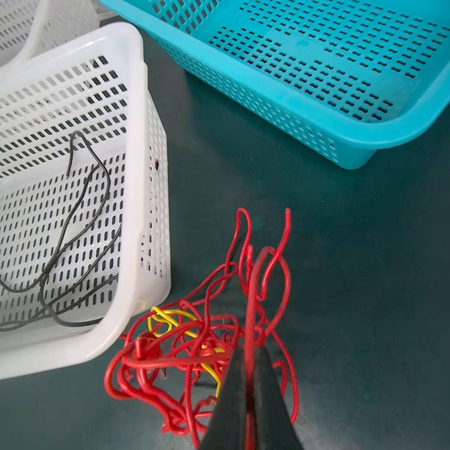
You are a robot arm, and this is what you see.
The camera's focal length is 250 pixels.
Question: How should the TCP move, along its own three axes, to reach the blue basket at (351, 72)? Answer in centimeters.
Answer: right 11.4, then up 9.9, then forward 25.7

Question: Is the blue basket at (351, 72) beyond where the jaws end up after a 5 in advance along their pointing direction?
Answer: yes

